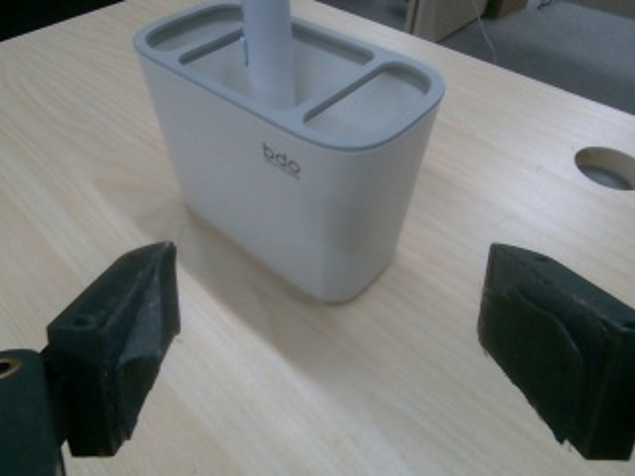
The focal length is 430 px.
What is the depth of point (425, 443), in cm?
19.9
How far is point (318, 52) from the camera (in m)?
0.221
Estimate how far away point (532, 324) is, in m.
0.081
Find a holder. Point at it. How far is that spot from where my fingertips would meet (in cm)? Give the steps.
Where the fingertips would meet: pixel (323, 263), depth ≈ 11.2 cm
Holder: pixel (296, 149), depth ≈ 16.4 cm
Forward = object depth - fingertip depth = 16.4 - 11.2 = 5.2 cm
Right of the fingertips ≈ -0.6 cm
Down from the fingertips ≈ -4.0 cm
Distance = √(forward² + right² + down²) = √(5.2² + (-0.6)² + (-4.0)²) = 6.6 cm
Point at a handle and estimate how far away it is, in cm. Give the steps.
Pixel: (266, 46)
Opposite edges: (244, 54), (292, 51)
Apparent size = √((292 - 244)² + (54 - 51)²) = 48 px
Physical size ≈ 2.3 cm
Depth = focal length · physical size / apparent size = 430 · 2.3 / 48 = 20.6 cm
